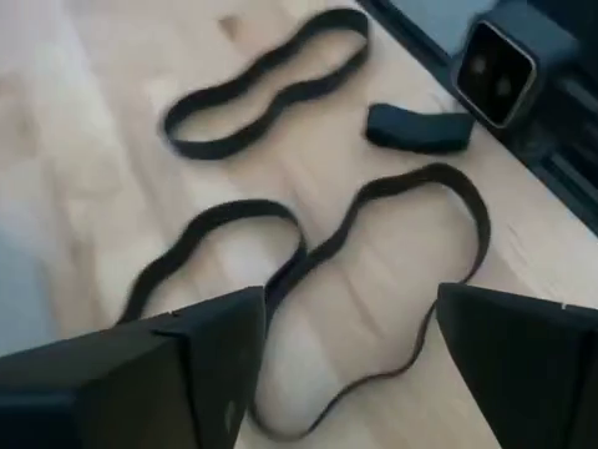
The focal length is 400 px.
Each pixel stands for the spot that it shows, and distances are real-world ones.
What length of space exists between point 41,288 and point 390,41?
0.786ft

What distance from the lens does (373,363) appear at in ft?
0.55

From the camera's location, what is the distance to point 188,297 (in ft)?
0.63

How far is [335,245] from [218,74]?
140 mm

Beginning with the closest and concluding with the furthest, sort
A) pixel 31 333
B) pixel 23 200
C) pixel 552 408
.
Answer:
pixel 552 408 < pixel 31 333 < pixel 23 200

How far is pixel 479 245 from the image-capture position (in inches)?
7.24

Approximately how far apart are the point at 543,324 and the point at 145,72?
26.9 centimetres

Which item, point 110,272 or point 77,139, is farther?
point 77,139

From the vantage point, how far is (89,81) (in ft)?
0.88

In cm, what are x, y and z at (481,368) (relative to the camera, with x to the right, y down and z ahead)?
(4.0, 3.1, 8.6)

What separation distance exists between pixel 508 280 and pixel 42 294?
0.22 metres

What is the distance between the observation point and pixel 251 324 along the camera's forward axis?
8.9cm

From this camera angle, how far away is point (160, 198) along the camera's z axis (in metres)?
0.22

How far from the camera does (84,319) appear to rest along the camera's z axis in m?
0.19

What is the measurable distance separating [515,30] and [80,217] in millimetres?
233

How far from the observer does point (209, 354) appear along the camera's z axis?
0.07 meters

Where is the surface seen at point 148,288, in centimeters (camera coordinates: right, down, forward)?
(-7.2, 3.1, 19.4)

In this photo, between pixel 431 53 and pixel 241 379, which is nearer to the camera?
pixel 241 379

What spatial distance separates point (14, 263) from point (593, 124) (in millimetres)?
302

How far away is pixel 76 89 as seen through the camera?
0.27 meters

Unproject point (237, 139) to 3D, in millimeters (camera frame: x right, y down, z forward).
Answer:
(-34, -47, 223)

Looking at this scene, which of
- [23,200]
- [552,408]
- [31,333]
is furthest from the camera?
[23,200]

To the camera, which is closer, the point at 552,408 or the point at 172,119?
the point at 552,408
